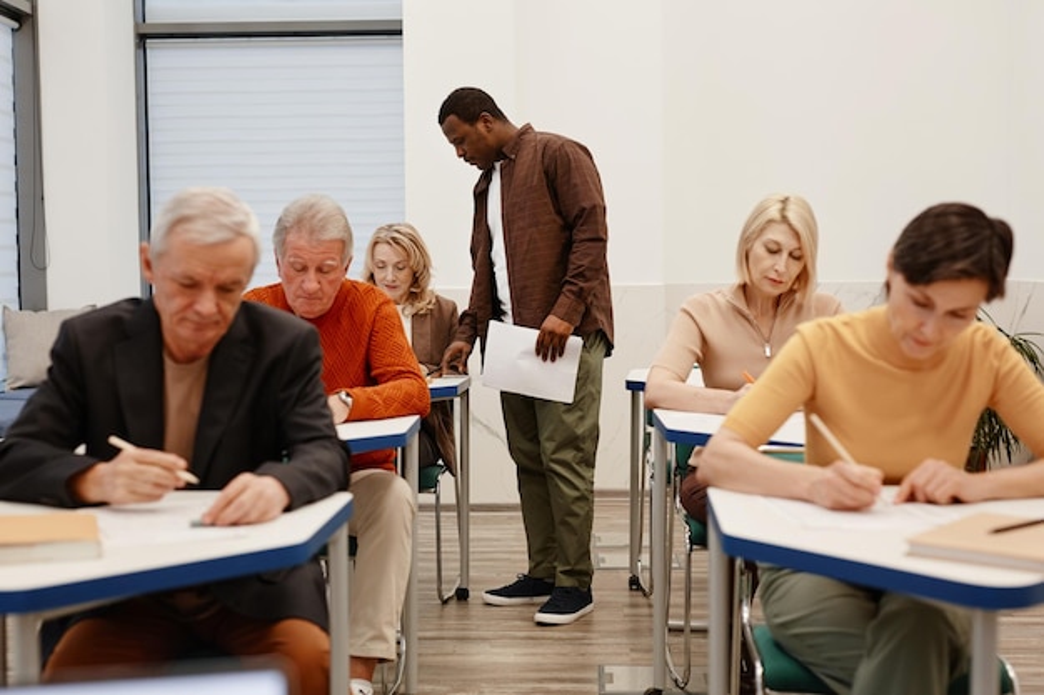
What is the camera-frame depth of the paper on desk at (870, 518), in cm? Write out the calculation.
Opposite edges: (769, 506), (968, 511)
Physical size across the line of sight: about 31.8 cm
Size in the image = sqrt((968 - 769)^2 + (511 - 506)^2) = 199 px
Focal length: about 1190 px
Distance from the camera = focal length * physical size / size in the image = 1190 * 31.8 / 199 = 190.2 cm
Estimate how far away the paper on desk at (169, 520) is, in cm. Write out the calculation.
Opposite edges: (103, 541), (244, 528)
Physical size across the line of sight: about 21.9 cm
Size in the image = sqrt((244 - 103)^2 + (541 - 528)^2) = 142 px
Distance from the camera = focal length * physical size / size in the image = 1190 * 21.9 / 142 = 183.5 cm
